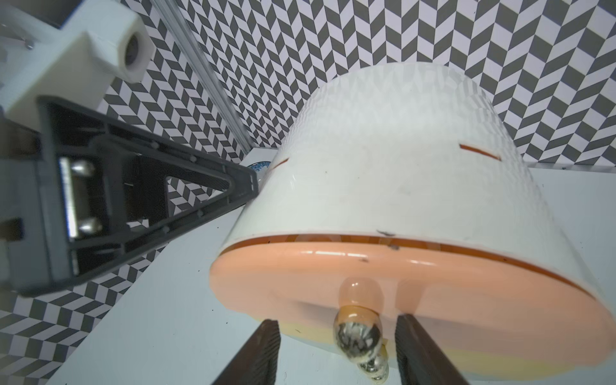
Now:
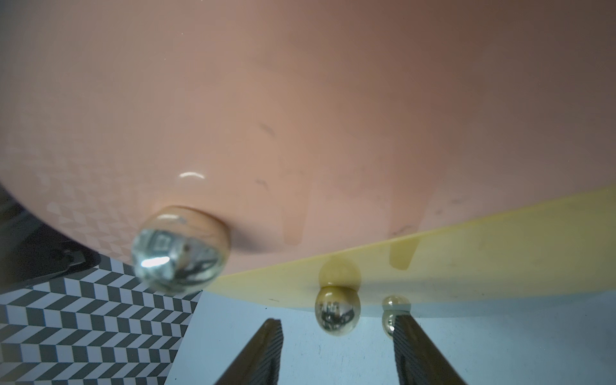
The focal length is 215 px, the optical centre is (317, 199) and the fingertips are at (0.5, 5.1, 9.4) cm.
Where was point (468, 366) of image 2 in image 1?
out of view
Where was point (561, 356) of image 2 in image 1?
out of view
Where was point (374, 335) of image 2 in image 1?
[342, 372]
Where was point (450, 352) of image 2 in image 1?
out of view
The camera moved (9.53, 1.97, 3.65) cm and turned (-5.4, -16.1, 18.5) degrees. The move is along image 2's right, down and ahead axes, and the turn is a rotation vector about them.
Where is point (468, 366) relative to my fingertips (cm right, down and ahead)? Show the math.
Match in image 1: out of view, so can't triangulate
Estimated depth ≈ 16.0 cm
Right of the camera ≈ 11.2 cm
Down from the camera ≈ 11.7 cm
From the fingertips = (right, down, depth) − fingertips = (11.2, 11.7, 16.0) − (0.5, 5.1, 9.4) = (10.7, 6.6, 6.6) cm
Between the fingers? no
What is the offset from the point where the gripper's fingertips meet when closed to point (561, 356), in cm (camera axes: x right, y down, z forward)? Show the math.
Match in image 1: out of view, so can't triangulate
Estimated depth ≈ 13.7 cm
Right of the camera ≈ 15.6 cm
Down from the camera ≈ 9.4 cm
From the fingertips = (right, down, depth) − fingertips = (15.6, 9.4, 13.7) − (0.5, 5.1, 9.4) = (15.1, 4.3, 4.3) cm
Between the fingers? no
